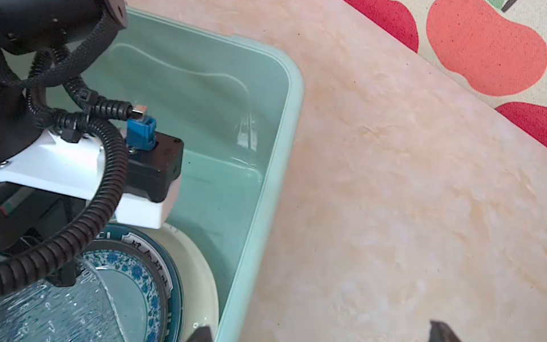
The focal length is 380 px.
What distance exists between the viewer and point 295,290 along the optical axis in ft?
1.460

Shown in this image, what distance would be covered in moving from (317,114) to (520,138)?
0.329 metres

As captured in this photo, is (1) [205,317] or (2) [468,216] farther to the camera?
(2) [468,216]

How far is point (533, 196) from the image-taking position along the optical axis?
20.51 inches

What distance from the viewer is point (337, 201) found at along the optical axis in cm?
49.6

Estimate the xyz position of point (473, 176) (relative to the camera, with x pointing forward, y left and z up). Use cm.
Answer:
(52.9, -29.3, -0.7)

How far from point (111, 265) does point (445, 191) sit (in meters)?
0.417

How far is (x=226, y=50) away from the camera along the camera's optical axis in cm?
35.8

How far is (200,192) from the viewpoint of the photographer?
0.486 metres

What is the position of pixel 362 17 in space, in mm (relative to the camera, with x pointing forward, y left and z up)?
(656, -164, 261)

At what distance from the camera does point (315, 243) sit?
0.470 metres

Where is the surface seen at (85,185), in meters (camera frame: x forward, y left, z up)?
(0.227, 0.103, -0.006)

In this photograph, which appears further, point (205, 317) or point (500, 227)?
point (500, 227)

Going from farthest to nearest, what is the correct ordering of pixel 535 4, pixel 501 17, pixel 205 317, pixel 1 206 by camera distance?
1. pixel 501 17
2. pixel 535 4
3. pixel 205 317
4. pixel 1 206

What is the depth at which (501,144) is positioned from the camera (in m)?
0.558

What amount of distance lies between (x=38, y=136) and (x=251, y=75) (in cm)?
19.9

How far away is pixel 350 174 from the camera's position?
516 millimetres

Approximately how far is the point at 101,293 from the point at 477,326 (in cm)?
40.7

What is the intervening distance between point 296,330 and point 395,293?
12.3cm

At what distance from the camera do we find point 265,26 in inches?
24.48

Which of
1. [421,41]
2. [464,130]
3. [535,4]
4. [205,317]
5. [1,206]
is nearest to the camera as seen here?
[1,206]

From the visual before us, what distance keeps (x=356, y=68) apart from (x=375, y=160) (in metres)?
0.161

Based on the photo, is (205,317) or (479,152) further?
(479,152)
